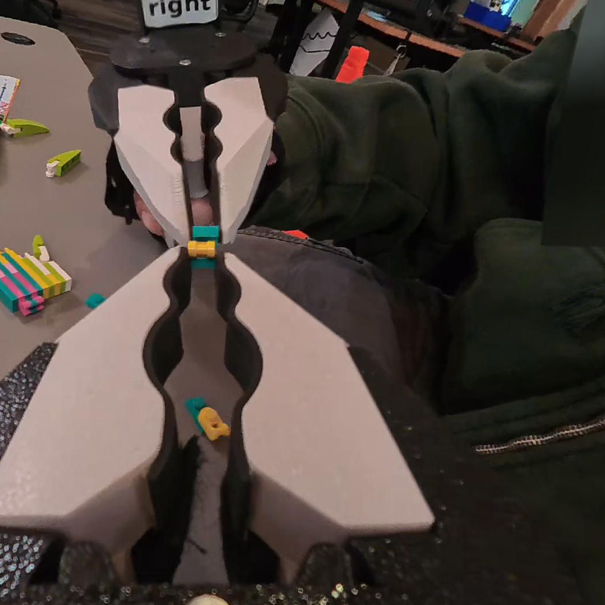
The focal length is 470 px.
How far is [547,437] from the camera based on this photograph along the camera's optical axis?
28.1 cm

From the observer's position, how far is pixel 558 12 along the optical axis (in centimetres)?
433.5

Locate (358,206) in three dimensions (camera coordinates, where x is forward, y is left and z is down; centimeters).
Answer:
(35.2, -3.5, -6.8)

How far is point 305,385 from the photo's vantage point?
8.8 cm

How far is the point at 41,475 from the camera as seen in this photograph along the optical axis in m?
0.062

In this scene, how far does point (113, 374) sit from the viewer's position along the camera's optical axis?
3.22 inches

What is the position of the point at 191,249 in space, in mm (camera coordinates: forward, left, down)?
(137, 35, -16)

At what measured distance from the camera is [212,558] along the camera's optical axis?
0.515ft

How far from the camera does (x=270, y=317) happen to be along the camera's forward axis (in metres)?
0.105

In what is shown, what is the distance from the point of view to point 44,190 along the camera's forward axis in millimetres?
271

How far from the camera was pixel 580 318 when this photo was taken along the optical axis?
27.4 centimetres
